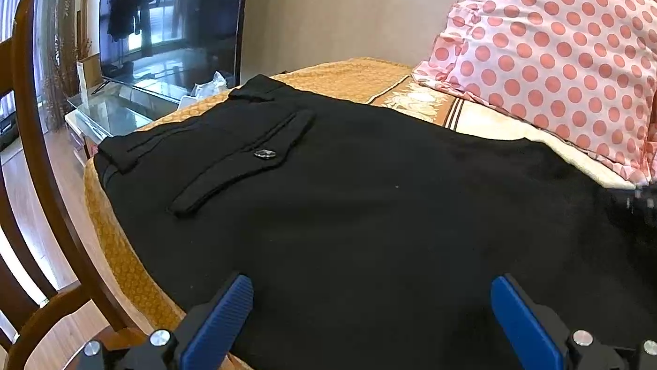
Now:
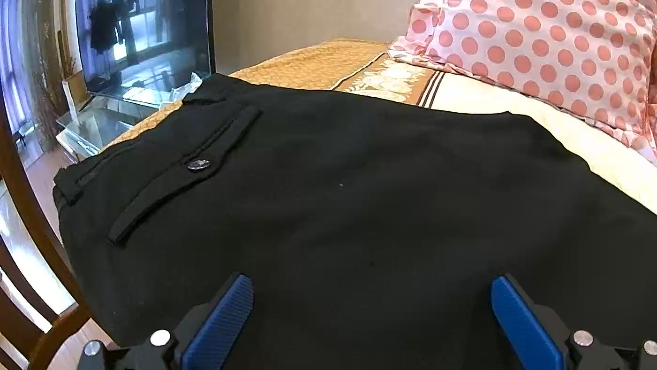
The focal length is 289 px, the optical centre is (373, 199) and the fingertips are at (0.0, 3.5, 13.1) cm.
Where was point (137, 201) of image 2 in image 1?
[207, 177]
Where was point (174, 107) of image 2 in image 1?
[216, 100]
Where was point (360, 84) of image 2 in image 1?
[391, 103]
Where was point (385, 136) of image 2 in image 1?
[428, 151]
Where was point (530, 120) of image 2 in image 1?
[545, 146]
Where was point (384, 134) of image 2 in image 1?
[427, 148]
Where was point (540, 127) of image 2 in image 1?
[553, 153]
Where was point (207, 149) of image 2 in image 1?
[268, 141]
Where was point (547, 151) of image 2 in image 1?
[558, 175]
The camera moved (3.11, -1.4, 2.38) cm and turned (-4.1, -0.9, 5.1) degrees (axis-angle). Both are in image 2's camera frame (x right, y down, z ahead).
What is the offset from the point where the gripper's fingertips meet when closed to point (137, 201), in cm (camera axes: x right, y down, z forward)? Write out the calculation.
Match in image 1: (207, 177)
Lens distortion: too large to triangulate
Depth by eye ≈ 10.9 cm
Right of the camera ≈ -11.9 cm
Down from the camera ≈ 0.1 cm
From the fingertips = (right, down, depth) − fingertips = (-11.9, 0.1, 10.9) − (0.0, 3.5, 13.1) = (-11.9, -3.4, -2.2) cm
Between the fingers? no
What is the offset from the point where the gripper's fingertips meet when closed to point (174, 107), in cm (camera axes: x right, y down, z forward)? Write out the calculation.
Match in image 1: (216, 100)
Lens distortion: too large to triangulate
Depth by eye ≈ 23.5 cm
Right of the camera ≈ -20.6 cm
Down from the camera ≈ -9.5 cm
From the fingertips = (right, down, depth) − fingertips = (-20.6, -9.5, 23.5) − (0.0, 3.5, 13.1) = (-20.6, -13.0, 10.4) cm
Between the fingers? no
